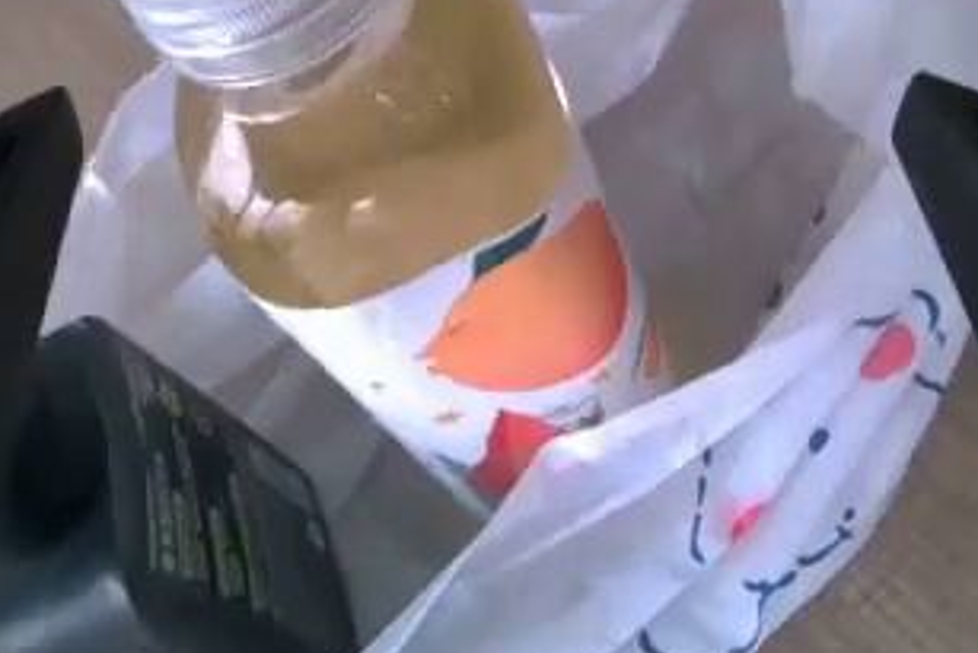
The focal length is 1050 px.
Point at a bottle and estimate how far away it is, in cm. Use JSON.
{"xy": [383, 157], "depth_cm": 15.7}
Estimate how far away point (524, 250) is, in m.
0.17
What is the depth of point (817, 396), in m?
0.19
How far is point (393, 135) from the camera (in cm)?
15.7
